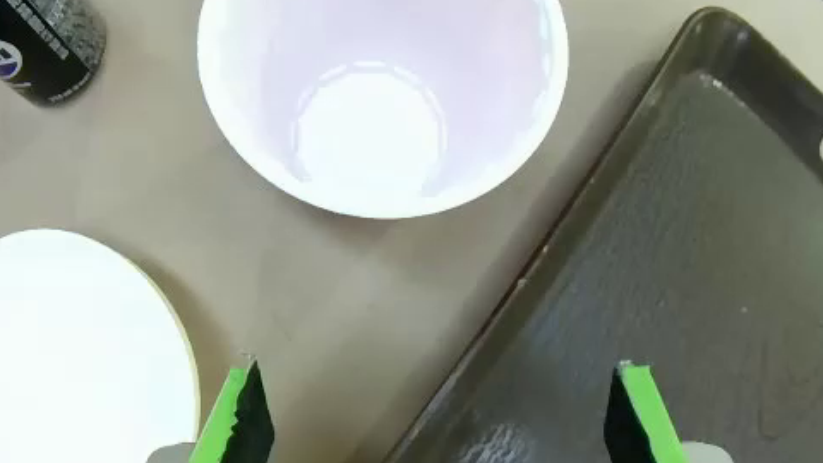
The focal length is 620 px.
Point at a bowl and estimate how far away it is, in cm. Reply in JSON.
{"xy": [412, 88], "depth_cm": 26.4}
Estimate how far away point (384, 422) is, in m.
0.241
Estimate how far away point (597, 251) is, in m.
0.261
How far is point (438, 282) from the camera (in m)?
0.253
